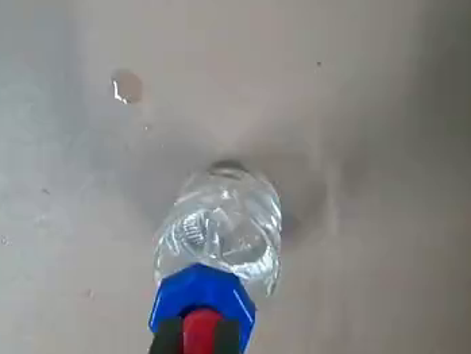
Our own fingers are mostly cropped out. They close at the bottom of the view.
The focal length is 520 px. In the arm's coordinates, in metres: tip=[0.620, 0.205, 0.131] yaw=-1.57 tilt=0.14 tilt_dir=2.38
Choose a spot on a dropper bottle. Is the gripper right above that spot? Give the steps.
Dropper bottle: pixel (217, 227)
Spot straight below the gripper: (209, 316)
Error right in the picture ~ -0.002 m
Error up in the picture ~ 0.015 m
Picture right, in the arm's axes = (cos(yaw), sin(yaw)) = (cos(-1.57), sin(-1.57)) = (0.001, -1.000)
Picture up, in the arm's axes = (-sin(yaw), cos(yaw)) = (1.000, 0.001)
Move = error right * picture right + error up * picture up = -0.002 * (0.001, -1.000) + 0.015 * (1.000, 0.001) = (0.015, 0.002) m
Target = tip + move = (0.620, 0.205) + (0.015, 0.002) = (0.635, 0.207) m
Length of the move = sqrt(0.015**2 + 0.002**2) = 0.015 m
Lined up (within 0.02 m)? 0.015 < 0.02, so yes
